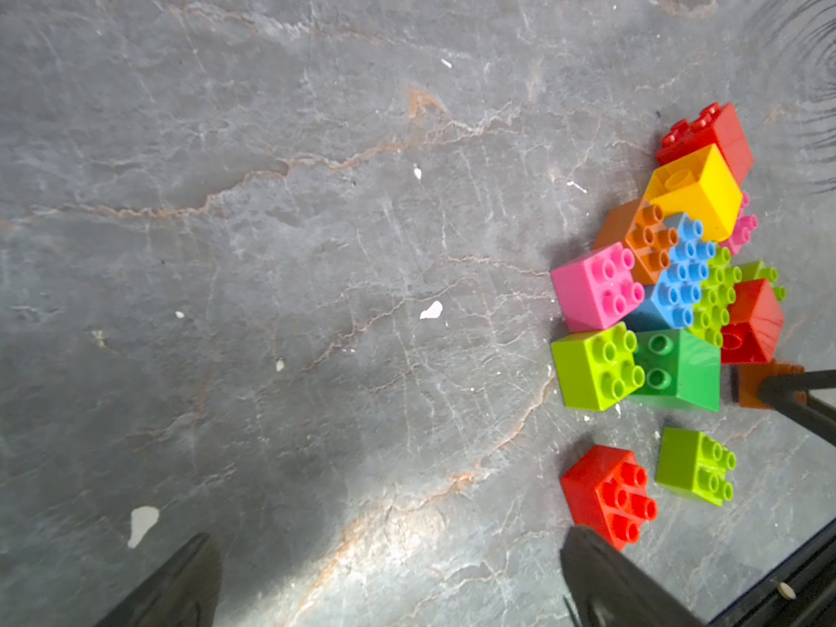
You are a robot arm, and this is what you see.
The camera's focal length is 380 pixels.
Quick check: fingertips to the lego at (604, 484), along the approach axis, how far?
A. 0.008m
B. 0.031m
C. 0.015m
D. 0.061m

D. 0.061m

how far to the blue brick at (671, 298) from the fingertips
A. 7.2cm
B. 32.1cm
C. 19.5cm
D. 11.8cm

C. 19.5cm

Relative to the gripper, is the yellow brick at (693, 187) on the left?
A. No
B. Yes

A. No

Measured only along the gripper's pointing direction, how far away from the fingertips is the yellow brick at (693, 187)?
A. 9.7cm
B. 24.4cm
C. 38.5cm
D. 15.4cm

D. 15.4cm

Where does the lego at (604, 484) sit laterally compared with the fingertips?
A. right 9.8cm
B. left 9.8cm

A. right 9.8cm

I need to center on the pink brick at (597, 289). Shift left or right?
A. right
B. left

A. right

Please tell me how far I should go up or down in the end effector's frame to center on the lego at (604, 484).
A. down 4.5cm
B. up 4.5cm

A. down 4.5cm

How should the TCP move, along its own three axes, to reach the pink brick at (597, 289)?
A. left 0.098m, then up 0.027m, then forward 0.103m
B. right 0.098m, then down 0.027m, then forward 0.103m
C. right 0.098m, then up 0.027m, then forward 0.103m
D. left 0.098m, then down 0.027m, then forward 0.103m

C. right 0.098m, then up 0.027m, then forward 0.103m

